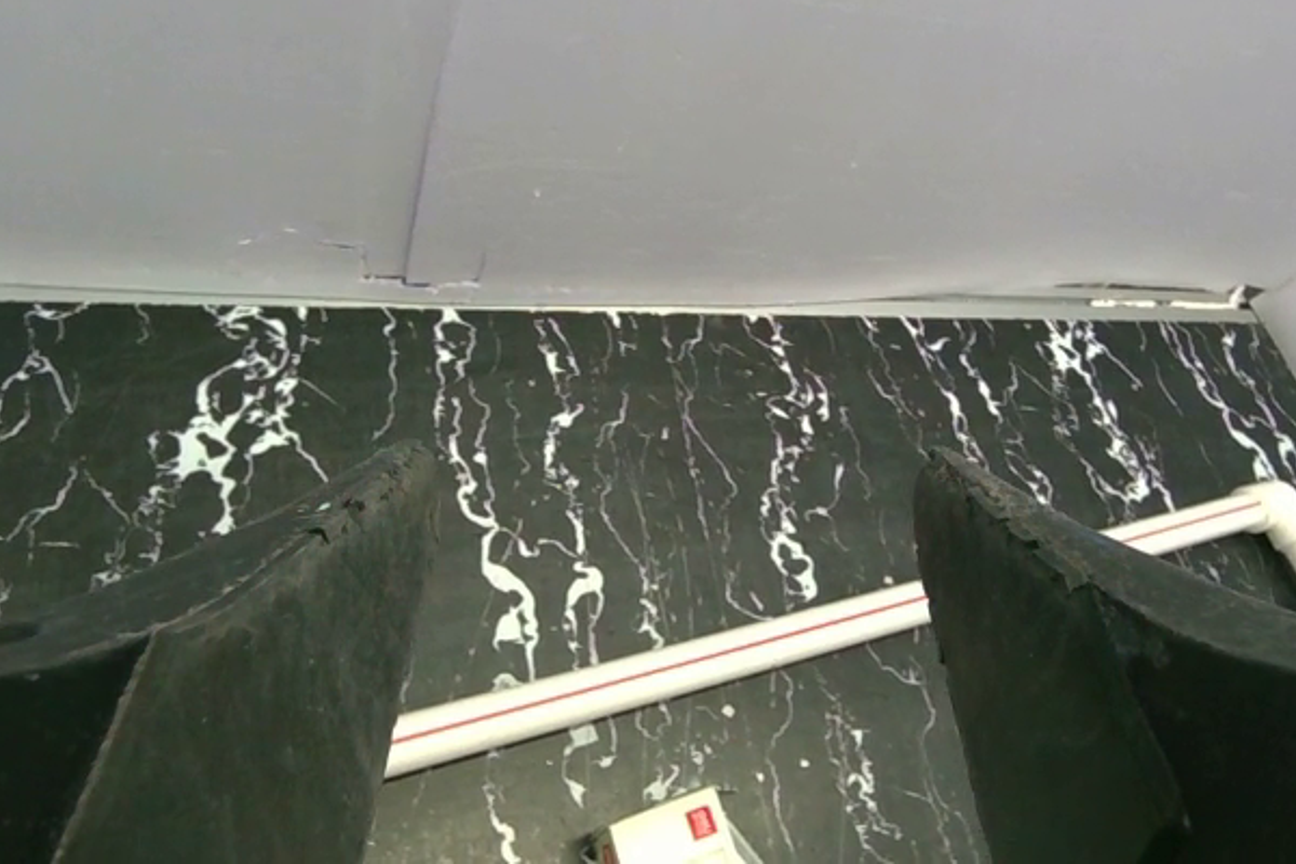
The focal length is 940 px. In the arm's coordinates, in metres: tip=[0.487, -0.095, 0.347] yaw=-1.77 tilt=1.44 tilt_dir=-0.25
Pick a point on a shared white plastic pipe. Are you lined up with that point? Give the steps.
Shared white plastic pipe: pixel (446, 733)
Going straight down, the gripper lands at: (427, 761)
Error right in the image ≈ 0.007 m
Error up in the image ≈ 0.012 m
Image right, in the arm's axes = (cos(yaw), sin(yaw)) = (cos(-1.77), sin(-1.77)) = (-0.198, -0.980)
Image up, in the arm's axes = (-sin(yaw), cos(yaw)) = (0.980, -0.198)
Move = error right · image right + error up · image up = 0.007 · (-0.198, -0.980) + 0.012 · (0.980, -0.198) = (0.010, -0.009) m
New position = tip + move = (0.487, -0.095) + (0.010, -0.009) = (0.497, -0.104) m
Distance to move = √(0.010² + (-0.009)²) = 0.013 m
Lined up (within 0.02 m)? 0.013 < 0.02, so yes
